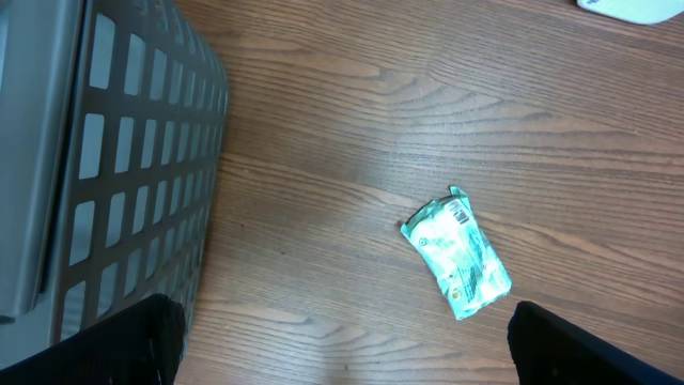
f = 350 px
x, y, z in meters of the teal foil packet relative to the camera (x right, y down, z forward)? (0.099, 0.037, 0.357)
